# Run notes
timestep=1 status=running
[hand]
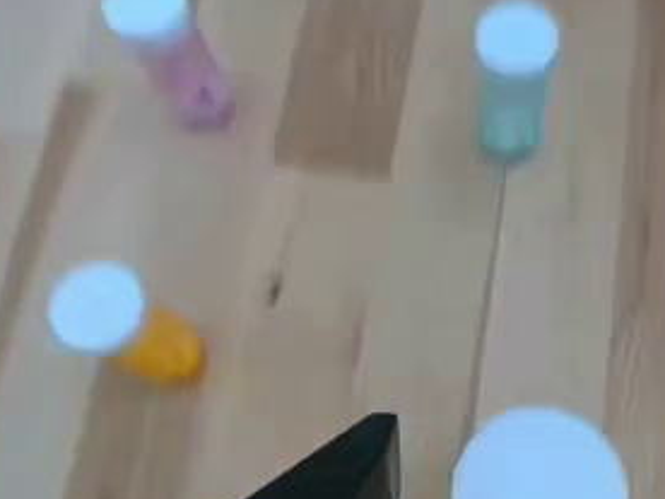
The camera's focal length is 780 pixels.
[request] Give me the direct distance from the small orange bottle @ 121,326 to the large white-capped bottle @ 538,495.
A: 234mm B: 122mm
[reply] B
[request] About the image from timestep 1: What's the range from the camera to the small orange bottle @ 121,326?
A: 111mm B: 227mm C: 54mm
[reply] B
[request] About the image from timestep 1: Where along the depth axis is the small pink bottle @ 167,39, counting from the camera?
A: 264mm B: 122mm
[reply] A
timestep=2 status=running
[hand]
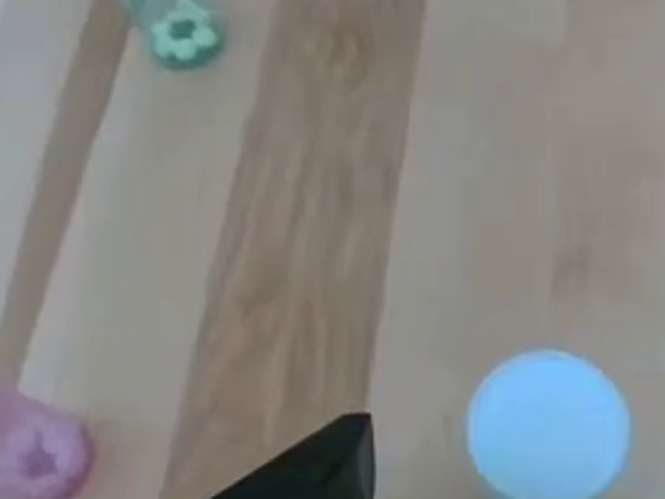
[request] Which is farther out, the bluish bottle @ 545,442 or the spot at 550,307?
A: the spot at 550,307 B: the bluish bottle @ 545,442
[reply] A
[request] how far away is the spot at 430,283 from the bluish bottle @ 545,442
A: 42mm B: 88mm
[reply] B
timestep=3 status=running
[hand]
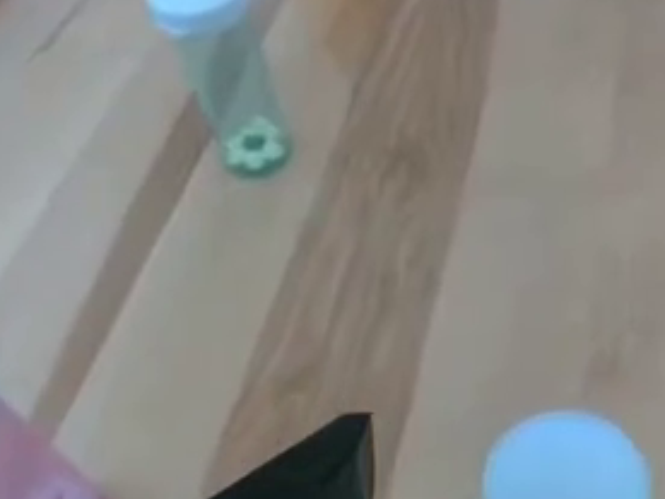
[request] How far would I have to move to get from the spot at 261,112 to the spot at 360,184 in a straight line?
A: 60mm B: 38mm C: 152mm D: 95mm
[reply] B
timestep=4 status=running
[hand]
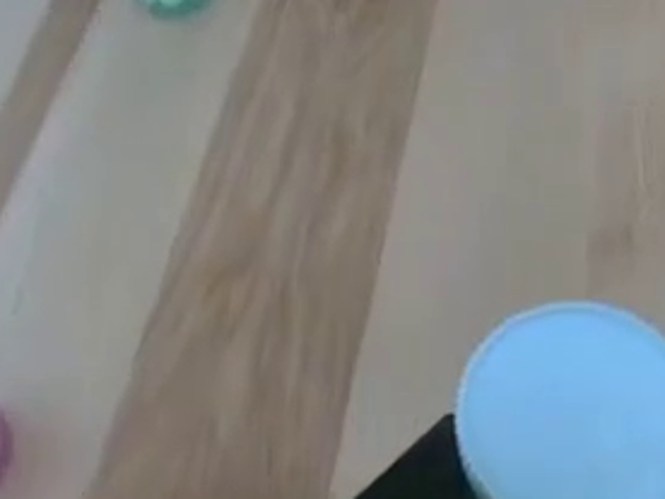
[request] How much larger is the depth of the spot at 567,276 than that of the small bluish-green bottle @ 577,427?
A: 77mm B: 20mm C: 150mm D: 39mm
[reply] A
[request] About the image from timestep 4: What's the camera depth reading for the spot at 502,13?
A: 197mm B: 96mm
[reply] A
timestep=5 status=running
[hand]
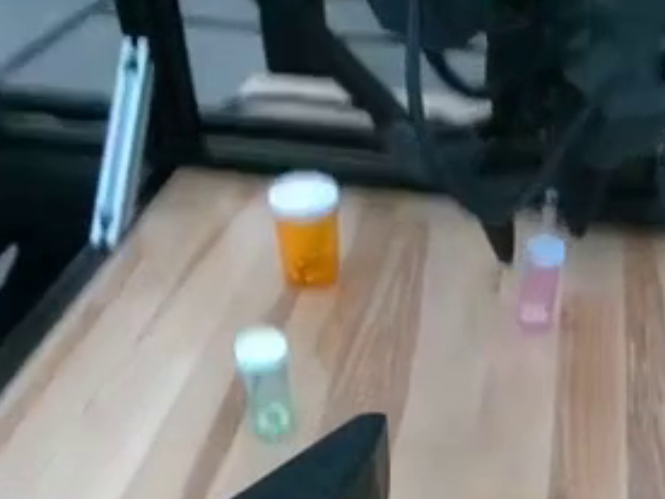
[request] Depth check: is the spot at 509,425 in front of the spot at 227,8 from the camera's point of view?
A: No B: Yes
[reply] B
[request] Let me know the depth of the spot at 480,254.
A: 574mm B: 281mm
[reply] A
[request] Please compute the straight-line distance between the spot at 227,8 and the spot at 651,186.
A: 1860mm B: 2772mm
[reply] B
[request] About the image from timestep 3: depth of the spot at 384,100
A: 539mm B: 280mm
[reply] B
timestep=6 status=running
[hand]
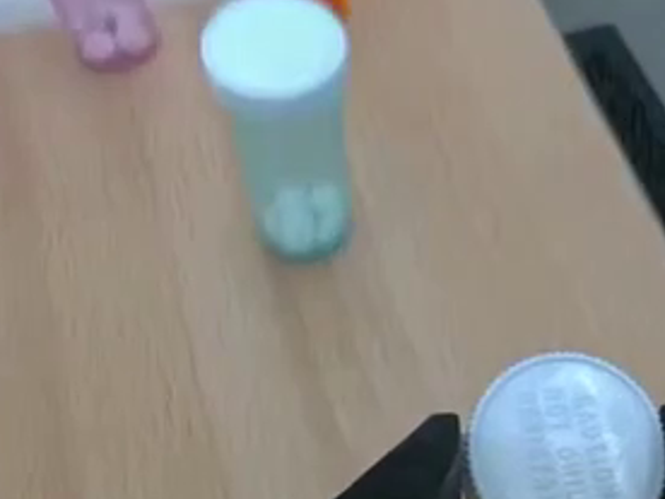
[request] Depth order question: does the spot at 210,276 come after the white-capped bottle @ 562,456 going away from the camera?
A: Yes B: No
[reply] A
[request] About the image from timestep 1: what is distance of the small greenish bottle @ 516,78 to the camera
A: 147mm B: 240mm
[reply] B
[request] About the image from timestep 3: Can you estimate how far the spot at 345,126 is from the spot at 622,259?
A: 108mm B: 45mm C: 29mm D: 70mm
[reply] A
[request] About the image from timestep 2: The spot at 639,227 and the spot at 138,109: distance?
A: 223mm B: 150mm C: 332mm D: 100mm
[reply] B
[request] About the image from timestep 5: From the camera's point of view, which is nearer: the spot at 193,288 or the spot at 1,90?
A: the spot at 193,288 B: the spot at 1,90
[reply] A
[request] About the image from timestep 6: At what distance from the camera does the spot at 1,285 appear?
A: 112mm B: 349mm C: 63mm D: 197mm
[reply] D
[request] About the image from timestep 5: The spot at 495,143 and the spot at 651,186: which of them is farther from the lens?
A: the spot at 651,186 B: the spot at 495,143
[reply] A
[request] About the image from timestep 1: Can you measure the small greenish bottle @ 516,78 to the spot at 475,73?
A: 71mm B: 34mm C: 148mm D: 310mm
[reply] A
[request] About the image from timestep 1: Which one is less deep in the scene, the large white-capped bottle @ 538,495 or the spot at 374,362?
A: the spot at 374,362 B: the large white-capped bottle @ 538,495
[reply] B
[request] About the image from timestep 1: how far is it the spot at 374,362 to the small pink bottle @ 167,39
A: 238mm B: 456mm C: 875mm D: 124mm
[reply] D
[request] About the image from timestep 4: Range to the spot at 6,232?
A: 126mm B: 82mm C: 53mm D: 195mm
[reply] D
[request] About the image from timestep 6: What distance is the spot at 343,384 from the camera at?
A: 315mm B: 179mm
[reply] B
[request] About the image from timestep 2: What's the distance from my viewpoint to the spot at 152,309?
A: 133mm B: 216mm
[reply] B
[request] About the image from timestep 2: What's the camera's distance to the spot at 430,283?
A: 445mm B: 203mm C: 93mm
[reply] B
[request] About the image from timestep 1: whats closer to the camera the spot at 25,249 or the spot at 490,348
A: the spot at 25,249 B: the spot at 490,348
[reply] B
